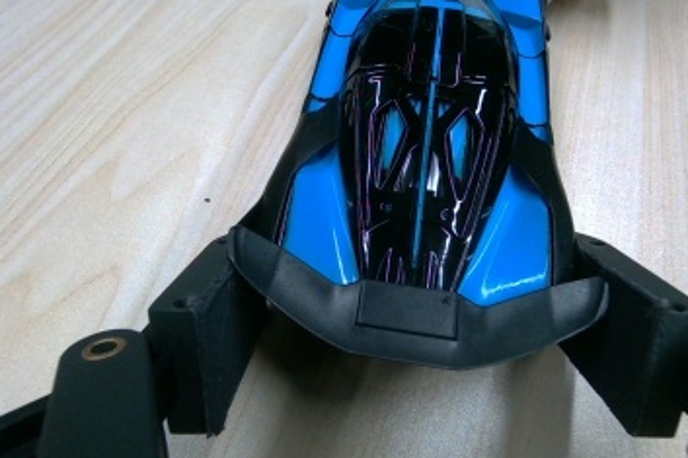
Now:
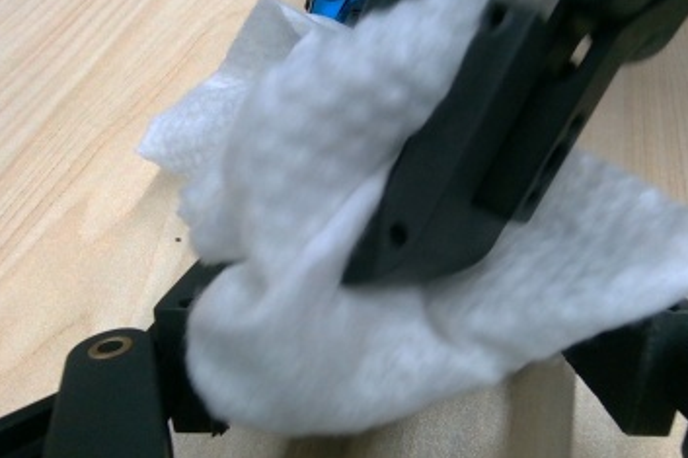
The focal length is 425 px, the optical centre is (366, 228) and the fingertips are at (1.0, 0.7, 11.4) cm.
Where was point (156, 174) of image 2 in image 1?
[187, 137]
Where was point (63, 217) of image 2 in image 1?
[94, 173]
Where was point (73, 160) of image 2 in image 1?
[104, 121]
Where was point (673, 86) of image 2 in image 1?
out of view
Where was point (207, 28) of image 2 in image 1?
[239, 3]
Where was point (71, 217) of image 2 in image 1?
[102, 174]
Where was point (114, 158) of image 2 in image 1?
[144, 121]
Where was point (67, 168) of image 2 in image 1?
[98, 128]
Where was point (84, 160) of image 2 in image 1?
[116, 121]
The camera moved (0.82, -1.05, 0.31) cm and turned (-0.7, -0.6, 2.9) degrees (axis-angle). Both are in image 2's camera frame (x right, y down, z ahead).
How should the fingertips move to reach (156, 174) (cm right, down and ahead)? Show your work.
In image 1: (187, 137)
Lens distortion: small
With the camera's turn undone = (187, 137) rotated by (0.7, 0.6, -2.9) degrees = (187, 141)
Parallax in y = 141 − 174 = -33 px
Pixels from centre = 141 − 228 = -87 px
Depth = (focal length × move down − pixels from centre × move ahead) ÷ parallax = (425 × (-1.05) − (-87) × 0.31) ÷ (-33) = (-446.25 − (-26.97)) ÷ (-33) = -419.28 ÷ (-33) = 12.7 cm
Right of the camera = (x − centre x) × depth ÷ focal length = (156 − 366) × 12.7 ÷ 425 = -6.3 cm
Down from the camera = (y − centre y) × depth ÷ focal length = (174 − 228) × 12.7 ÷ 425 = -1.6 cm
Offset = (right, down, depth) − fingertips = (-6.3, -1.6, 12.7) − (1.0, 0.7, 11.4) = (-7.3, -2.3, 1.3) cm
Would the fingertips close on that exact spot? no
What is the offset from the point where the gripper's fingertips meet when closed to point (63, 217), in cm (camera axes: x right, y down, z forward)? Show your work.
In image 1: (94, 173)
Lens distortion: small
With the camera's turn undone = (94, 173) rotated by (0.7, 0.6, -2.9) degrees = (97, 182)
Parallax in y = 182 − 217 = -35 px
Pixels from centre = 182 − 228 = -46 px
Depth = (focal length × move down − pixels from centre × move ahead) ÷ parallax = (425 × (-1.05) − (-46) × 0.31) ÷ (-35) = (-446.25 − (-14.26)) ÷ (-35) = -431.99 ÷ (-35) = 12.3 cm
Right of the camera = (x − centre x) × depth ÷ focal length = (63 − 366) × 12.3 ÷ 425 = -8.8 cm
Down from the camera = (y − centre y) × depth ÷ focal length = (217 − 228) × 12.3 ÷ 425 = -0.3 cm
Offset = (right, down, depth) − fingertips = (-8.8, -0.3, 12.3) − (1.0, 0.7, 11.4) = (-9.8, -1.0, 0.9) cm
Would the fingertips close on that exact spot? no
